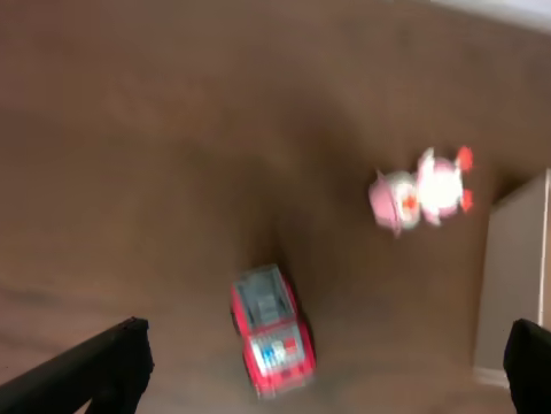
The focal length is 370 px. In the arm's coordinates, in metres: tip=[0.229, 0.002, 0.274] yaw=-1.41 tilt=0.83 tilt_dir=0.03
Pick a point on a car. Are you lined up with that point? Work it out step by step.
Car: at (270, 323)
Spot straight below the gripper: (283, 347)
Gap right in the image ≈ -0.011 m
Gap up in the image ≈ 0.018 m
Image right, in the arm's axes = (cos(yaw), sin(yaw)) = (cos(-1.41), sin(-1.41)) = (0.160, -0.987)
Image up, in the arm's axes = (-sin(yaw), cos(yaw)) = (0.987, 0.160)
Move = gap right × image right + gap up × image up = -0.011 × (0.160, -0.987) + 0.018 × (0.987, 0.160) = (0.016, 0.014) m
Goal = tip + move = (0.229, 0.002) + (0.016, 0.014) = (0.245, 0.016) m
Distance to move = √(0.016² + 0.014²) = 0.021 m
Lined up (within 0.02 m)? 0.021 ≥ 0.02, so no
